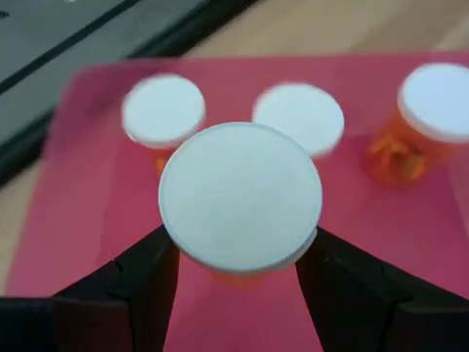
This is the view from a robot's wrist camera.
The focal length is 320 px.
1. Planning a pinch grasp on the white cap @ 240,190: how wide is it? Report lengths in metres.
0.040 metres
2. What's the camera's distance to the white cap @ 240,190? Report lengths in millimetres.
79 millimetres
